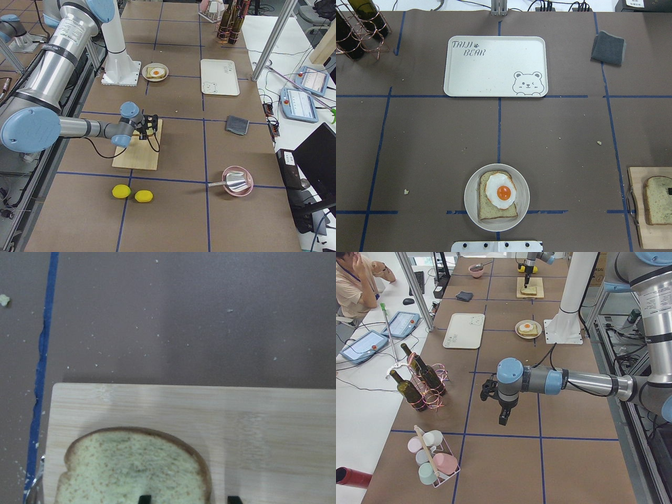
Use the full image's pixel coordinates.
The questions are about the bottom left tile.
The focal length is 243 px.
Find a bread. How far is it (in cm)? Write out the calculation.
Position in the image: (131, 467)
Opposite edges: (65, 465), (206, 465)
Apparent size = 206 - 65 = 141 px
Physical size: about 10.0 cm
Depth = focal length * physical size / apparent size = 243 * 10.0 / 141 = 17.2 cm
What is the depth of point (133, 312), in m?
0.215
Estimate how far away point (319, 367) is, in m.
0.174
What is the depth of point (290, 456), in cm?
15.7
